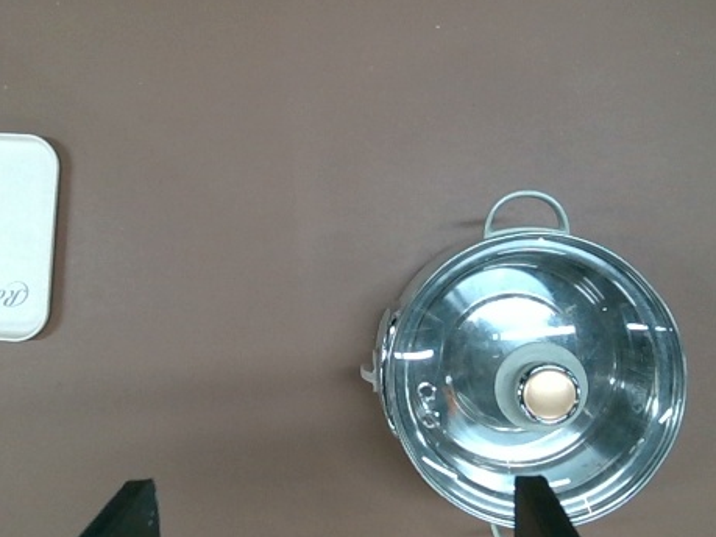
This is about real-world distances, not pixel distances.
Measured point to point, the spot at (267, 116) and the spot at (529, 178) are 28.4 cm apart.
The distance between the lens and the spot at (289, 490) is 63.5 cm.
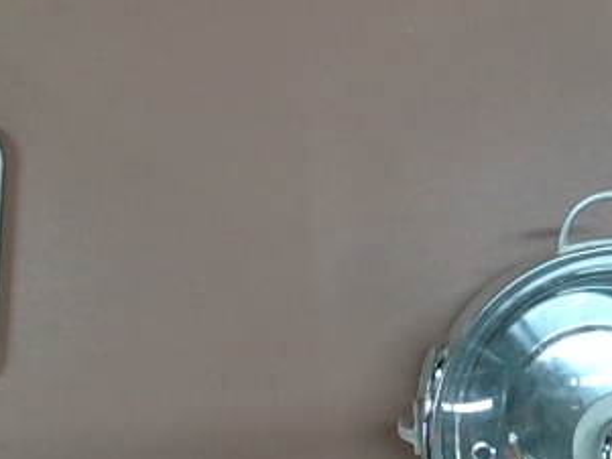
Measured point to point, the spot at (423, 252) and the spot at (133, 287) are 23.9 cm apart.
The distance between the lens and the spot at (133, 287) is 66.8 cm.
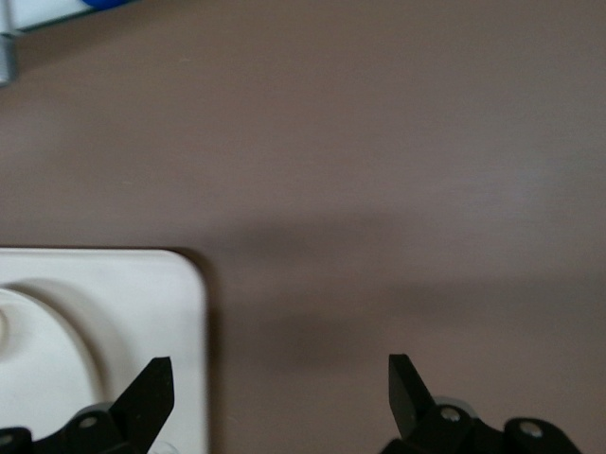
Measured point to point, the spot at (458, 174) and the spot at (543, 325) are 11.7 cm apart.
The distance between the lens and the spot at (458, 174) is 25.4 cm.
